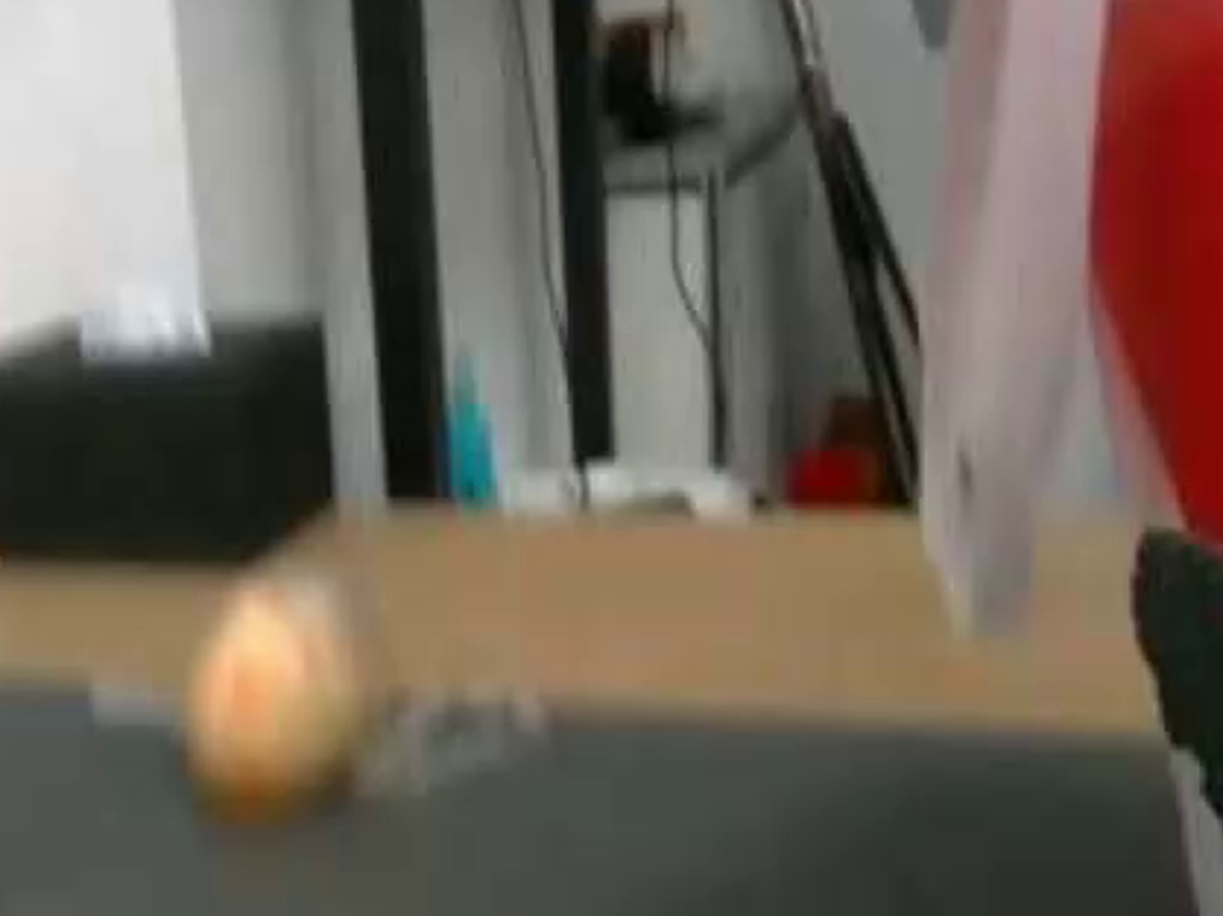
The span of the beige ball from edge to edge is 73 mm.
The camera sees the beige ball at a depth of 558 mm.
